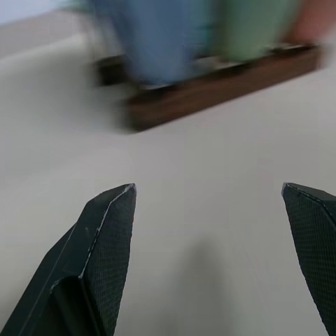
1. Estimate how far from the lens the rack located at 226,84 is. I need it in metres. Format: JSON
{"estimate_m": 0.245}
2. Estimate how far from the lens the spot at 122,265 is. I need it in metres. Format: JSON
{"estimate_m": 0.084}
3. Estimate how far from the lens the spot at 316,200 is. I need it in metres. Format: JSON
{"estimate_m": 0.077}
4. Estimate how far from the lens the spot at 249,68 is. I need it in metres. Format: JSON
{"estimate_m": 0.254}
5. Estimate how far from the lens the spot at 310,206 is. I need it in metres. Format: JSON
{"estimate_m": 0.080}
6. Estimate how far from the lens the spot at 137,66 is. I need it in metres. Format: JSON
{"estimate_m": 0.223}
